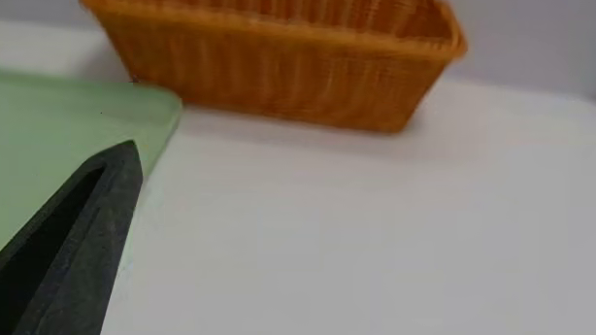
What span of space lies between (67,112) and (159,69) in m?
0.076

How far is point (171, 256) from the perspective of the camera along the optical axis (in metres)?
0.341

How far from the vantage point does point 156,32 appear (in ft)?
1.525

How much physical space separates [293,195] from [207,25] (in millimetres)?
138

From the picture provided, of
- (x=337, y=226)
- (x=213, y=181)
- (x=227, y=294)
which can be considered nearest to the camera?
(x=227, y=294)

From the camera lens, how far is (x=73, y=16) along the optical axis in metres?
0.658

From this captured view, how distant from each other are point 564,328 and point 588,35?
402 mm

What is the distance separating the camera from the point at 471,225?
402 millimetres

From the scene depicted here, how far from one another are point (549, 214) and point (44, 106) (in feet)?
1.233

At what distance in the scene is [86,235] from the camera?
94 millimetres

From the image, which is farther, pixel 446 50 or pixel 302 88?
pixel 302 88

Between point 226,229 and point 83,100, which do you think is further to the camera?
point 83,100

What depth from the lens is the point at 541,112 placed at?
59.6cm

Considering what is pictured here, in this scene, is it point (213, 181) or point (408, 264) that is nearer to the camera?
point (408, 264)

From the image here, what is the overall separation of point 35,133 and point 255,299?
22.2 cm

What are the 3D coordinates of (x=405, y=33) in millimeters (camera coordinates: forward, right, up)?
(606, 104, 129)

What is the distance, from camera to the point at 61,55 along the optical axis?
0.581 meters

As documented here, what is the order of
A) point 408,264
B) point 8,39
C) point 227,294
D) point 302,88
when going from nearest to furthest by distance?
1. point 227,294
2. point 408,264
3. point 302,88
4. point 8,39

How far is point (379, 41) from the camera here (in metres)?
0.447

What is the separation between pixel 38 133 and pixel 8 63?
0.467 ft

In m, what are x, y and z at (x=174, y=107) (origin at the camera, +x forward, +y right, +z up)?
(0.498, -0.096, 0.047)

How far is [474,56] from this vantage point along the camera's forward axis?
642mm

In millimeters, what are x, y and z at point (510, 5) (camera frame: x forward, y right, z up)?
(615, 209, 159)
